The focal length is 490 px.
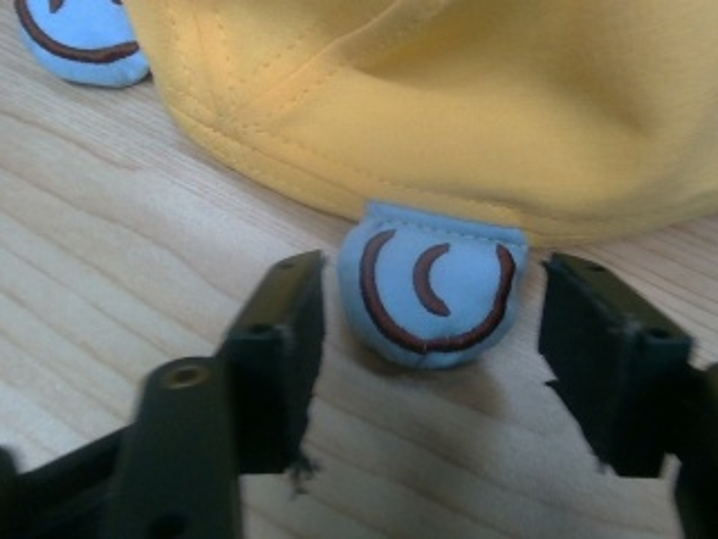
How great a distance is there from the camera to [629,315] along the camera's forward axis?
0.228 feet

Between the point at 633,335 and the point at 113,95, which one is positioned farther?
the point at 113,95

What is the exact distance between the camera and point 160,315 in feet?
0.397

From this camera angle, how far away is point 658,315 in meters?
0.070

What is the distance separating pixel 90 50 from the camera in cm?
13.7

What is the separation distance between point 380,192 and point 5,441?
0.100m

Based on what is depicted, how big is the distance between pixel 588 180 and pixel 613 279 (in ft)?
0.120

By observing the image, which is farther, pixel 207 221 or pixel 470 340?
pixel 207 221

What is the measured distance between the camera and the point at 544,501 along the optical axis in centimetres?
10.8

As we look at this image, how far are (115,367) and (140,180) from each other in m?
0.051

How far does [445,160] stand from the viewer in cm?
11.5

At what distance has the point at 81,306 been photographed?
0.120 metres

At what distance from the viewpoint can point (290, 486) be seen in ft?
0.351

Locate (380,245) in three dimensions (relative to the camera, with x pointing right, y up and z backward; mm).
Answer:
(5, 6, -116)

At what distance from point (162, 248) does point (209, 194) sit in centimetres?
1.9

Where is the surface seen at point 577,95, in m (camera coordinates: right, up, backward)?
(0.047, 0.037, -0.101)

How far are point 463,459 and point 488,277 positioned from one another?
42 millimetres

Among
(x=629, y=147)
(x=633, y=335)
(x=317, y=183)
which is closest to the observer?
(x=633, y=335)

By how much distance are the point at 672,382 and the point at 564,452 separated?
5.4cm

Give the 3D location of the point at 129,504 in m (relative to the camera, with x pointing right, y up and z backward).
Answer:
(-0.022, -0.023, -0.049)

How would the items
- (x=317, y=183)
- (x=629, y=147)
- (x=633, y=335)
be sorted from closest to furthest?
(x=633, y=335) → (x=629, y=147) → (x=317, y=183)

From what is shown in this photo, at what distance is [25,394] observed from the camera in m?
0.112
